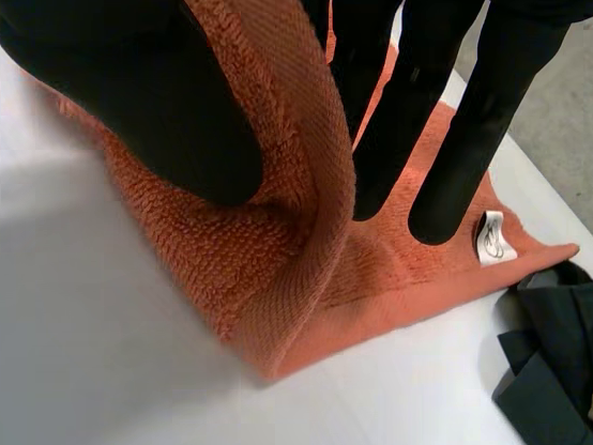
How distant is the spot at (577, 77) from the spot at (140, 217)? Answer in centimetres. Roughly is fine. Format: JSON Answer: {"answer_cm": 58}
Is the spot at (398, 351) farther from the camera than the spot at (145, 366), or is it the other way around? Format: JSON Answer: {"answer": "spot at (398, 351)"}
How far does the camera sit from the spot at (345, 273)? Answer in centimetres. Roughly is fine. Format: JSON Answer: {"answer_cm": 17}
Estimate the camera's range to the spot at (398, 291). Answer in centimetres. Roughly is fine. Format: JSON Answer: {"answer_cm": 18}
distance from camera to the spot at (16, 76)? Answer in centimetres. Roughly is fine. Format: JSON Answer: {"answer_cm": 13}
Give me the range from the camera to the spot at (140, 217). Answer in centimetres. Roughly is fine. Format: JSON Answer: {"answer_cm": 12}
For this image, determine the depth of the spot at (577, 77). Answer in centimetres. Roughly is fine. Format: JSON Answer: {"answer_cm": 51}
